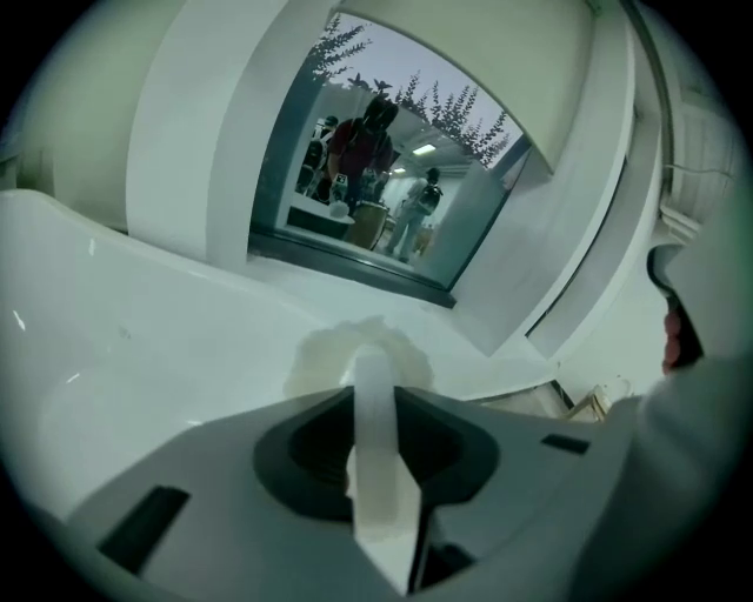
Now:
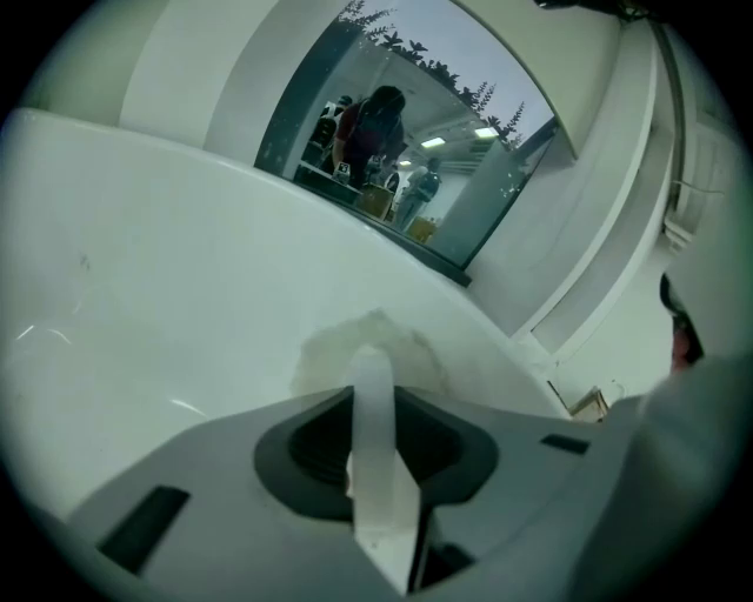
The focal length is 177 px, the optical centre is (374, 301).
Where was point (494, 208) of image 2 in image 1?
[476, 229]
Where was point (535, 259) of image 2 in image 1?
[512, 281]
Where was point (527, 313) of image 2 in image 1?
[505, 333]
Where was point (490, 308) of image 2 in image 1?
[472, 328]
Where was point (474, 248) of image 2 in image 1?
[458, 270]
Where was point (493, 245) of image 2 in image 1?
[475, 266]
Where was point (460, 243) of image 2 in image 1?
[444, 268]
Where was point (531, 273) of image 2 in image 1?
[508, 295]
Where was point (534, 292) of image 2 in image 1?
[511, 313]
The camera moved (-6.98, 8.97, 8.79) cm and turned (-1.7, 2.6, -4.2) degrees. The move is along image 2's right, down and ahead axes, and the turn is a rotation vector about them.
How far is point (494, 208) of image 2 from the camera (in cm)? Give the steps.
Match in image 1: (476, 229)
Lens distortion: too large to triangulate
Depth ≈ 63.2 cm
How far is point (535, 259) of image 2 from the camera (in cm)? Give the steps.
Match in image 1: (512, 281)
Lens distortion: too large to triangulate
Depth ≈ 46.0 cm
